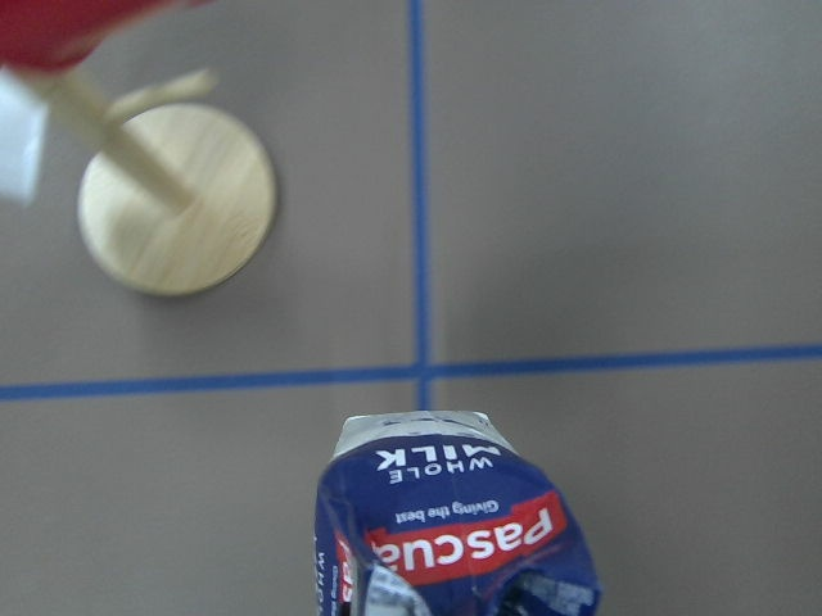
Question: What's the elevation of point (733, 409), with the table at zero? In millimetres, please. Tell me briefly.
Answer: It's 0 mm up.

